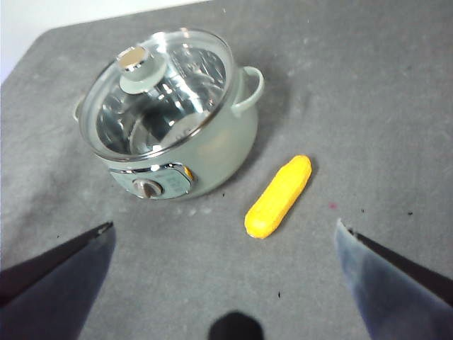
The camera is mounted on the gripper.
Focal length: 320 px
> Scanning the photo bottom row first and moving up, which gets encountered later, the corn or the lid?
the lid
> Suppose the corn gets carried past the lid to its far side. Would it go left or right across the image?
left
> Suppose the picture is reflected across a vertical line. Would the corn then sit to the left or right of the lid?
left
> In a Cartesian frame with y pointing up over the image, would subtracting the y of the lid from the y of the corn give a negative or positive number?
negative
